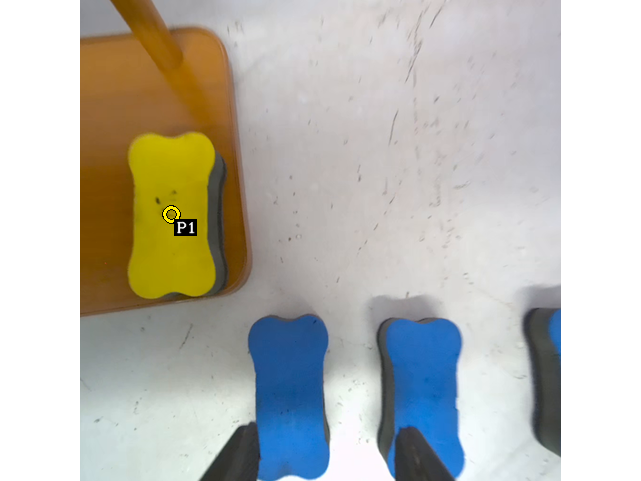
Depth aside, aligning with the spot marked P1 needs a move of 71 mm to the left and 42 mm up.
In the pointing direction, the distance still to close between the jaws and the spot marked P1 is 74 mm.
